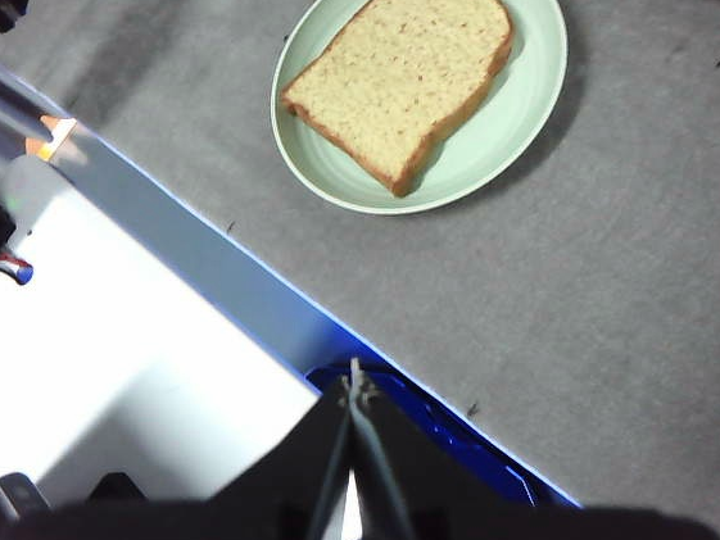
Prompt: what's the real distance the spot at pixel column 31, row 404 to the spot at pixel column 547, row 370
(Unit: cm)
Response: Roughly 38.5 centimetres.

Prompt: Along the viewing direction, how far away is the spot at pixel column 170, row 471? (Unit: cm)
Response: Roughly 39.5 centimetres from the viewpoint.

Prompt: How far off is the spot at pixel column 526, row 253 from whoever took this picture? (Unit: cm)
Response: Looks like 35.1 centimetres.

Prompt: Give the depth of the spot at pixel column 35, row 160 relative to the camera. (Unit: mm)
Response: The camera is 524 millimetres from the spot at pixel column 35, row 160.

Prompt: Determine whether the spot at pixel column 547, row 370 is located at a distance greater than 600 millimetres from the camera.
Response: No

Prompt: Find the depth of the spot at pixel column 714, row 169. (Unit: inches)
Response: Close to 12.9 inches.

